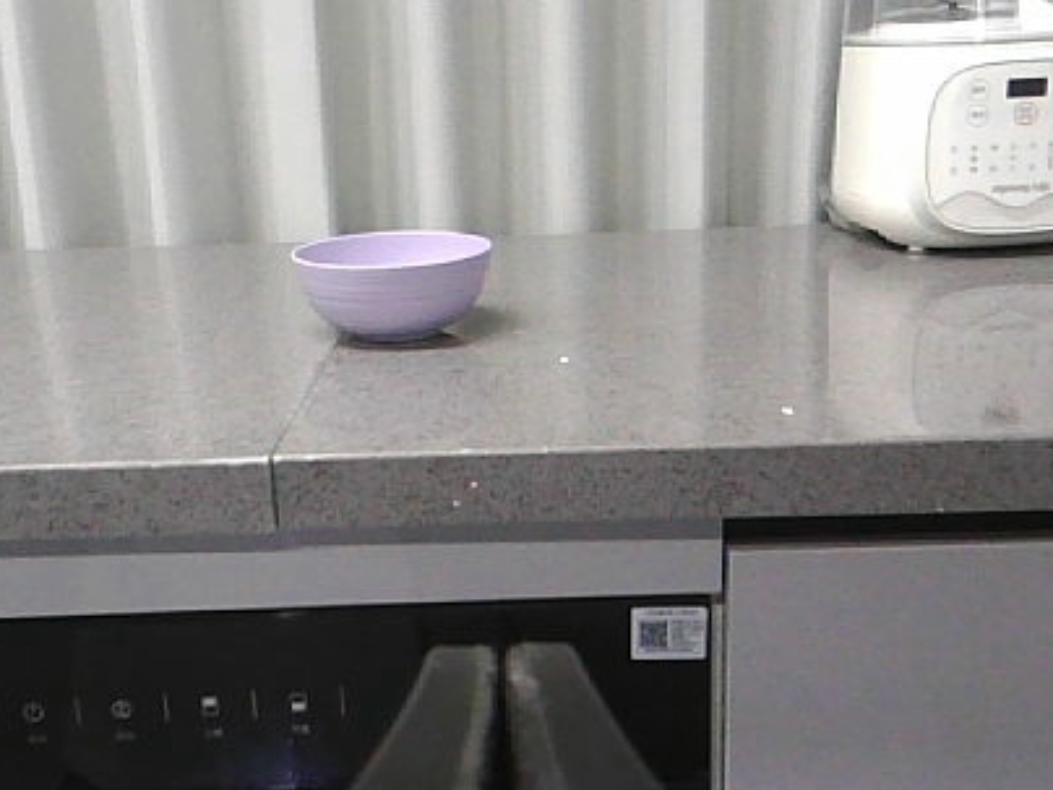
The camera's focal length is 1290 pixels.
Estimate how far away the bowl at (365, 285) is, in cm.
82.4
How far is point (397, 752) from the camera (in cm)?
9.5
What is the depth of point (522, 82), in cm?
122.5
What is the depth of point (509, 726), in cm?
10.0
